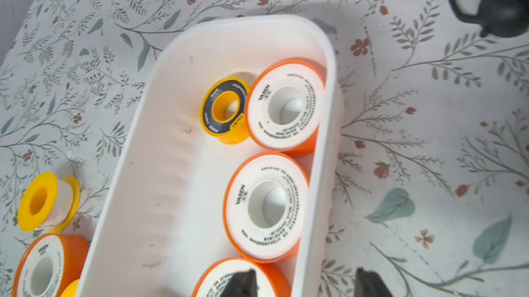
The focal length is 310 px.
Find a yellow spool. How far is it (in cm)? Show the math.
Location: (223, 123)
Endpoints: (225, 78), (225, 143)
Span in pixels = 143 - 78 = 65 px
Real span: about 5.7 cm
Depth = focal length * real span / span in pixels = 310 * 5.7 / 65 = 27.2 cm
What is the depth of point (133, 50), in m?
0.39
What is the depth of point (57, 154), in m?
0.38
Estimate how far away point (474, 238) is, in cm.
19.0
